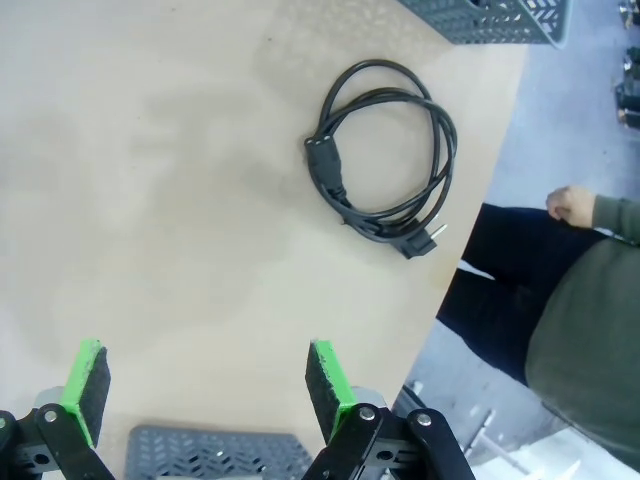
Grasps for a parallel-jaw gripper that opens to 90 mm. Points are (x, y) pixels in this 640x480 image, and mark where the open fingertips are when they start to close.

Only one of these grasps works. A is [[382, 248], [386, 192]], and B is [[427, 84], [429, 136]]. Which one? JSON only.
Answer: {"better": "A", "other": "off_balance"}

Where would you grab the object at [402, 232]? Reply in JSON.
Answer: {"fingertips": [[380, 247], [388, 193]]}

